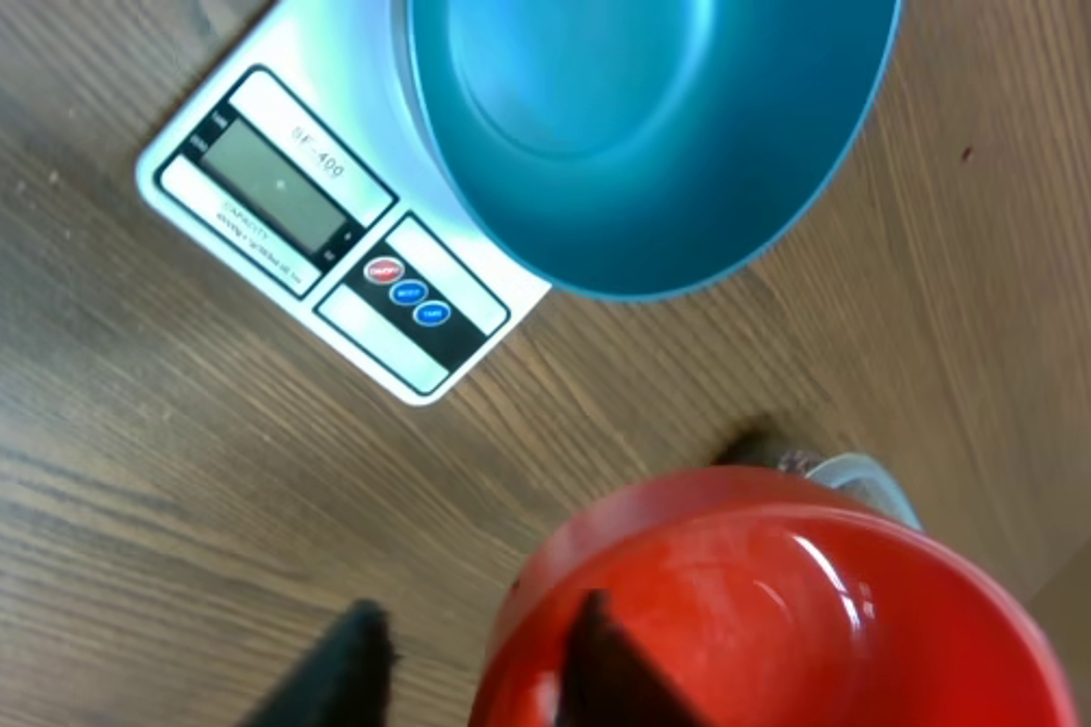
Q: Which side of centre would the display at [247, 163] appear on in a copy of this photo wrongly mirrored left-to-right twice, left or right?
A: Left.
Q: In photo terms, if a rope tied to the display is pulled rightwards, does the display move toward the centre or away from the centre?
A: Toward the centre.
